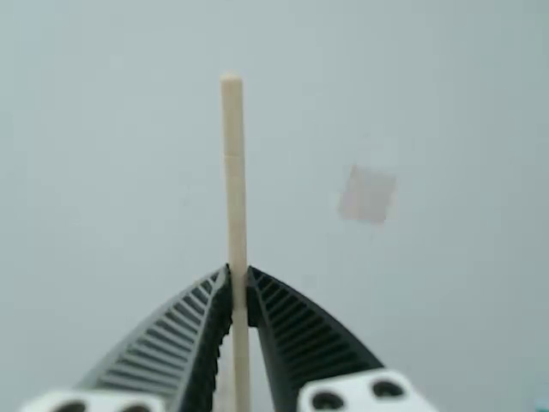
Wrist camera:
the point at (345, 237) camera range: 45.7 centimetres.
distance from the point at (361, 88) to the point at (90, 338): 40.2 centimetres.
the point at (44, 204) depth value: 38.9 centimetres.
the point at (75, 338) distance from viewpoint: 40.9 centimetres.
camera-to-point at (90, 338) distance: 41.2 centimetres.
